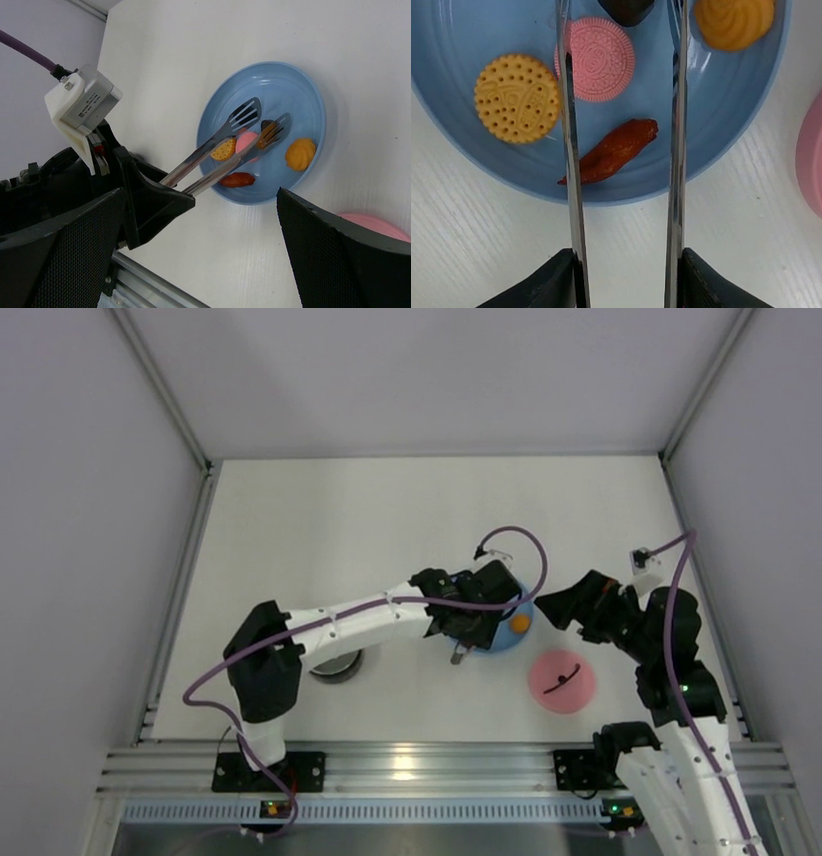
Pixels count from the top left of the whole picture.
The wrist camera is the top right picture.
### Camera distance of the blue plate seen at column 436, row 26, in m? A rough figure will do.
About 0.20 m from the camera.

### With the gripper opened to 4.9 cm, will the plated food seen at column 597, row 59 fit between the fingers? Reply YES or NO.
YES.

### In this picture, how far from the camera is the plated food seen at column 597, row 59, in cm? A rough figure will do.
Looks like 21 cm.

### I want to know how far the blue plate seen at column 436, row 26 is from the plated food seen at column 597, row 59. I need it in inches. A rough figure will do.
roughly 3 in

